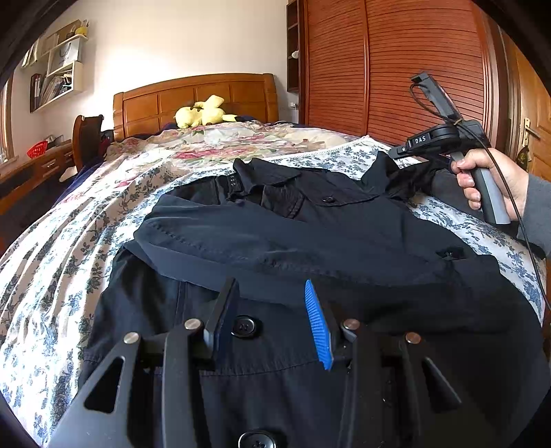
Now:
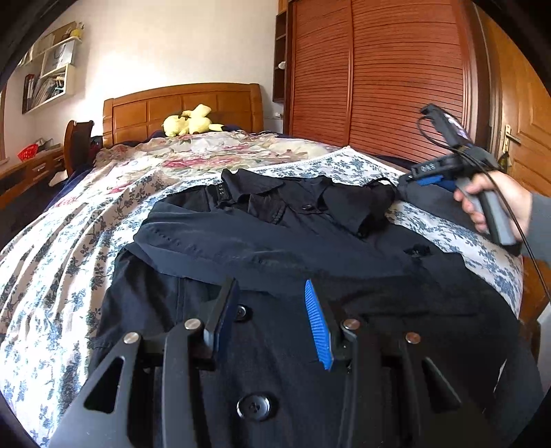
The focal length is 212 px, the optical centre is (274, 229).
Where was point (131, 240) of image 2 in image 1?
[131, 237]
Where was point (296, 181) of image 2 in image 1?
[314, 171]
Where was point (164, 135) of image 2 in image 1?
[176, 127]
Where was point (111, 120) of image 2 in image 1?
[122, 113]
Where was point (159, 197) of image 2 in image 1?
[166, 190]
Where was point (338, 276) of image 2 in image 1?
[364, 283]
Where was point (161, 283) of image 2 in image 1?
[161, 286]
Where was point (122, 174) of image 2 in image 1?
[132, 167]
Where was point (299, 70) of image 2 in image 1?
[313, 59]
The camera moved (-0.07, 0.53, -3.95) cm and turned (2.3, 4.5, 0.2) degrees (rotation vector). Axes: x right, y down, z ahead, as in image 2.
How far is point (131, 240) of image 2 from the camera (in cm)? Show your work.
In image 1: (131, 237)
Lens distortion: too large to triangulate
Estimated depth ~ 31.6 cm
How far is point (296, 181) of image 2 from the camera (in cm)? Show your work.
In image 1: (314, 171)
Lens distortion: small
With the camera's turn undone = (314, 171) rotated by (-2.3, -4.5, -0.2) degrees = (296, 181)
Shift in x = 296 - 296 = 0 px, too small to triangulate
Estimated depth ~ 52.6 cm
